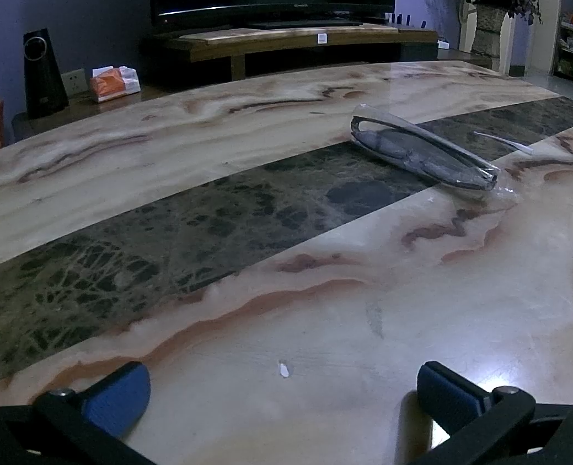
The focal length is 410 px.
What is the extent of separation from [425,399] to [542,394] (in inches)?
2.42

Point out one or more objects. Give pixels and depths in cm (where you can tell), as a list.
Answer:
- black speaker (43, 73): 93.9 cm
- clear plastic sleeve (422, 153)
- marble table (348, 275): 21.2 cm
- tissue pack (114, 84): 104.0 cm

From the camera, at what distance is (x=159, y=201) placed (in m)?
0.280

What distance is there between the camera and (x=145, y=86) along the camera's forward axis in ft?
3.714

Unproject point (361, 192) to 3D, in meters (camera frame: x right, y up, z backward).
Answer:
(0.053, 0.029, -0.289)

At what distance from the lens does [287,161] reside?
1.095ft

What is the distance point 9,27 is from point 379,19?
1.523 metres

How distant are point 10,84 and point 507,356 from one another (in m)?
1.456

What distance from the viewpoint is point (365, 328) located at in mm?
180

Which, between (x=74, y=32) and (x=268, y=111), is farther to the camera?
(x=74, y=32)

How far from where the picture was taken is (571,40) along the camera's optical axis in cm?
346.1

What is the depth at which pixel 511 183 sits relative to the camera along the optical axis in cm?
31.4

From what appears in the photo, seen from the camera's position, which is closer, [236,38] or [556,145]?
[556,145]

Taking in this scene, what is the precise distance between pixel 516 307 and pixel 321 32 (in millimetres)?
1265

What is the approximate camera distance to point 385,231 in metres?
0.247

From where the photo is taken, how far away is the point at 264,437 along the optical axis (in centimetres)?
13.4

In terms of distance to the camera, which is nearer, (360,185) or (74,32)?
(360,185)

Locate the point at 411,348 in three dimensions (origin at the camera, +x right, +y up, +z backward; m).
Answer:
(0.055, -0.050, -0.169)
